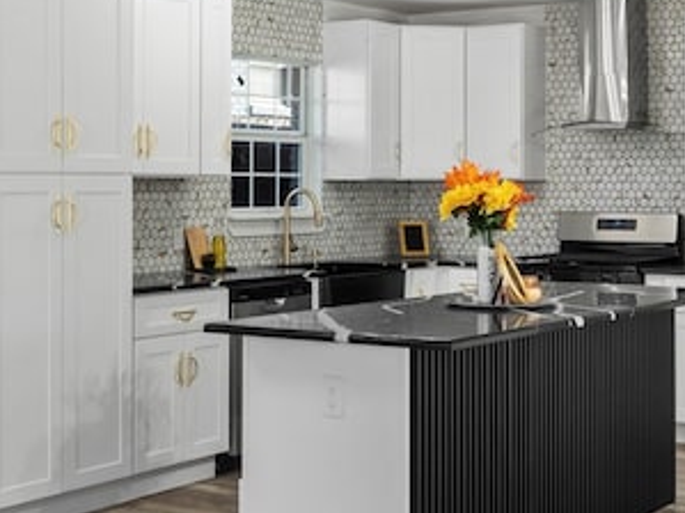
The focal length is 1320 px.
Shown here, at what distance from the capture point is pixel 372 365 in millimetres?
4001

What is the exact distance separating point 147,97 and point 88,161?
27.3 inches

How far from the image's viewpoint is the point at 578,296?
5009 millimetres

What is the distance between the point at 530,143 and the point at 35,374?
11.4 ft

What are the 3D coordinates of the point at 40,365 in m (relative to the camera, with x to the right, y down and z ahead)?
(-1.18, 0.42, 5.31)

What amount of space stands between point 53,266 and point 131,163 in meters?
0.62

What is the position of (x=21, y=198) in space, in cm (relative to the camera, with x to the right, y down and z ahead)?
(-123, -23, 520)

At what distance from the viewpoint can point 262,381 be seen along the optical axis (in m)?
4.26

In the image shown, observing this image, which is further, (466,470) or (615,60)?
(615,60)

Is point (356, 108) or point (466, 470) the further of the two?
point (356, 108)

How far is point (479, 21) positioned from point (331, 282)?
222 cm

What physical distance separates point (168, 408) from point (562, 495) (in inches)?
77.3

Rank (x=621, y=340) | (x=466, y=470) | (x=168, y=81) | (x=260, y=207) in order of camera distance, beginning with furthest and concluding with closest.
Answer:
(x=260, y=207) > (x=168, y=81) > (x=621, y=340) > (x=466, y=470)

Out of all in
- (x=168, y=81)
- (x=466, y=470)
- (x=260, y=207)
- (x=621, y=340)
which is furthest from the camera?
(x=260, y=207)

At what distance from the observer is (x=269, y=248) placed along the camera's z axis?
7353mm

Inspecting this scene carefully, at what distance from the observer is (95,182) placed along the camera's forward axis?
552 centimetres

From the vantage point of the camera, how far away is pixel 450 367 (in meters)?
4.10

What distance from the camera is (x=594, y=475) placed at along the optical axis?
495 centimetres

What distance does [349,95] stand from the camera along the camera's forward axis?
24.9ft

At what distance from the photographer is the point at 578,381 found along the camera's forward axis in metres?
4.84

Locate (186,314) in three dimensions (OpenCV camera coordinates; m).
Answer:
(-0.69, 0.26, 6.01)

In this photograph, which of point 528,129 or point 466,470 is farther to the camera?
point 528,129

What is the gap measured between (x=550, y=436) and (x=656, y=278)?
2421 millimetres
